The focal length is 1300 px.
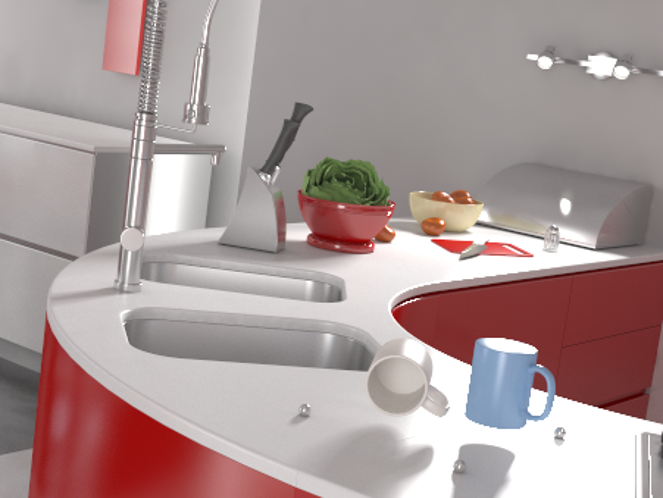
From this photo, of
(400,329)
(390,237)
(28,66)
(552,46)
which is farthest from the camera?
(28,66)

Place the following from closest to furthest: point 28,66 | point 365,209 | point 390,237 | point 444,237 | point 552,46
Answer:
1. point 365,209
2. point 390,237
3. point 444,237
4. point 552,46
5. point 28,66

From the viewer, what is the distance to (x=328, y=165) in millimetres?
3014

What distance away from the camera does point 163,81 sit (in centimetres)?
520

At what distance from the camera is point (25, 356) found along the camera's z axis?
4.83 meters

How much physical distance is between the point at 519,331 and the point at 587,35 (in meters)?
1.16

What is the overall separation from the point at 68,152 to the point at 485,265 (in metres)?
2.01

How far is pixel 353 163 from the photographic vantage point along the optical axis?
304cm

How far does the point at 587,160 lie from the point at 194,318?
1.98 metres

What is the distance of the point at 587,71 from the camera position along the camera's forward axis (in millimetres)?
3830

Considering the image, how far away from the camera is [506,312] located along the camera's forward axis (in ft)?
9.87

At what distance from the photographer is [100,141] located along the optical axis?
4.65 metres

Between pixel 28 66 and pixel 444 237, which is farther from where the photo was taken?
pixel 28 66

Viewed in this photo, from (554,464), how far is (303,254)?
1.32 meters

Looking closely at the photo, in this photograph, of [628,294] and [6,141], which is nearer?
[628,294]

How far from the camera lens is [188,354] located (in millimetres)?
2193

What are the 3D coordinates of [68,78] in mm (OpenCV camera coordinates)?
(-1129, -731, 5546)

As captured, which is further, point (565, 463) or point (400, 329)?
point (400, 329)

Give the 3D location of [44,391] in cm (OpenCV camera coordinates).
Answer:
(-45, 22, 204)

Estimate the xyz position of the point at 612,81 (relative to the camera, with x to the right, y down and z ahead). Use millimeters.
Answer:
(811, -485, 3798)

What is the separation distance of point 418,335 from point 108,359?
1033 mm

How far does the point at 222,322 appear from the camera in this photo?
2.20 meters

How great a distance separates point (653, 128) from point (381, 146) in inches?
37.2
